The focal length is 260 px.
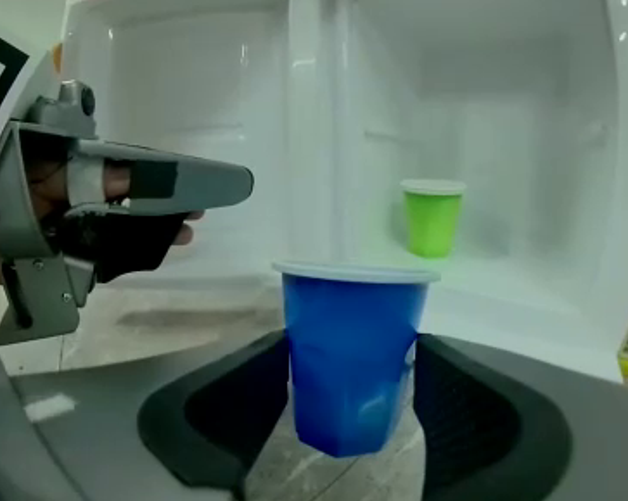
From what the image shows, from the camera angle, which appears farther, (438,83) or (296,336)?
(438,83)

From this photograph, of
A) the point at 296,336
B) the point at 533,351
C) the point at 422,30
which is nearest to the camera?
the point at 296,336

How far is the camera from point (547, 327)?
0.524 ft

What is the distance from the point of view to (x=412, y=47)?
0.912 feet

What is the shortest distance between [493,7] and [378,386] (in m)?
0.36

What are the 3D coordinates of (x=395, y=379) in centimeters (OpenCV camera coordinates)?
(2.8, 4.8, 9.0)

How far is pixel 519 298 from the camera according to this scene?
18.1 centimetres

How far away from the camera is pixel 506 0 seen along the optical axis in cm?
14.9

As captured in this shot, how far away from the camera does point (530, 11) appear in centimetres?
15.0

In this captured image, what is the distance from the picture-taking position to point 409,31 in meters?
0.25

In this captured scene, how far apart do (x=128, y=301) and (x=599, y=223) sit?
0.60 metres

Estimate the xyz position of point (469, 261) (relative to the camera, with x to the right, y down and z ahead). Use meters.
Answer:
(0.166, 0.016, 0.253)

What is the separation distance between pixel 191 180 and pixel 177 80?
8.01 inches

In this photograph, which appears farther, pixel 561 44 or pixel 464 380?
pixel 561 44

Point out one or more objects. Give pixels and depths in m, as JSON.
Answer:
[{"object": "tapered blue cup", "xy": [352, 351], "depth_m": 0.084}]

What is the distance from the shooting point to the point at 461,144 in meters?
0.30

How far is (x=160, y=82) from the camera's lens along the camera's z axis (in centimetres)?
24.7

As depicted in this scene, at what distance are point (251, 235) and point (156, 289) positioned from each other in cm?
13.9
